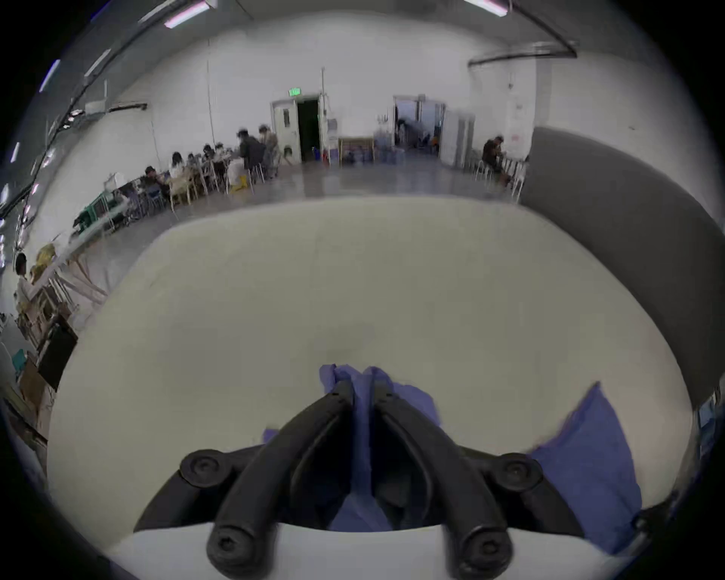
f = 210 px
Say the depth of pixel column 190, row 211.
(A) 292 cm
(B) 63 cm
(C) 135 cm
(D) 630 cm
A

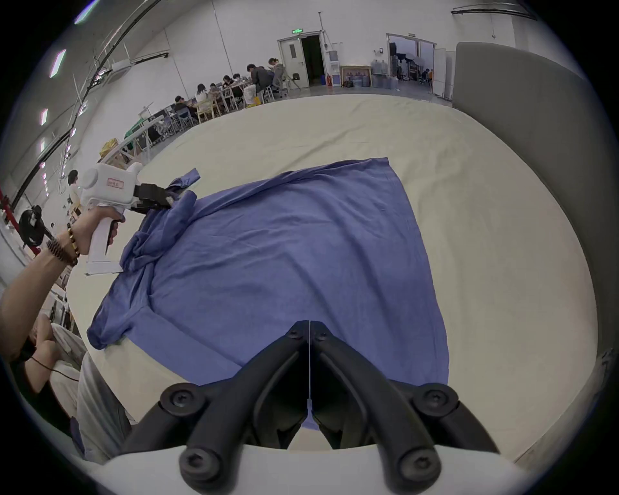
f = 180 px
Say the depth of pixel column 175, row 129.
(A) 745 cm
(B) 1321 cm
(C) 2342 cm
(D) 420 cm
D

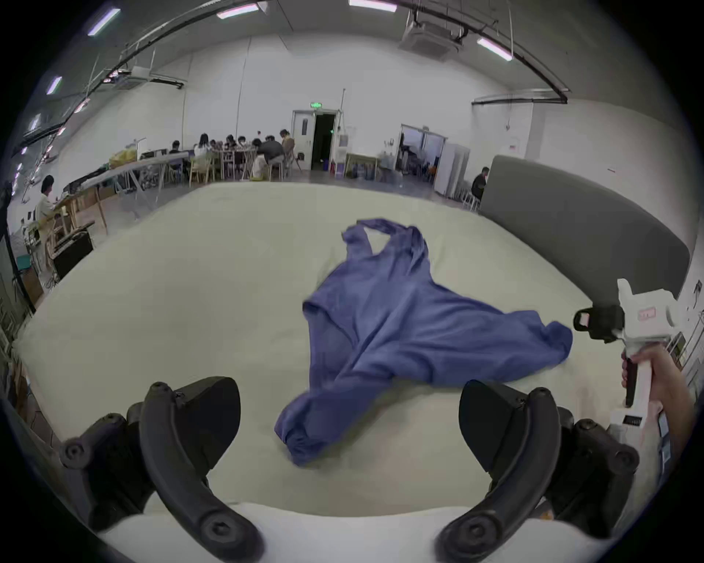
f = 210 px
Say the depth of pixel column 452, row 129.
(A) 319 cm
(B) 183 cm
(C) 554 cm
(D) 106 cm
C

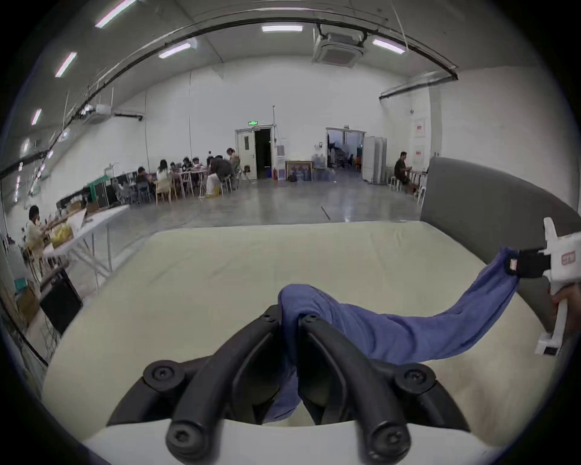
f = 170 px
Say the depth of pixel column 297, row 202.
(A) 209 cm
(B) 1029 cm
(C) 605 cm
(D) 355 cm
D

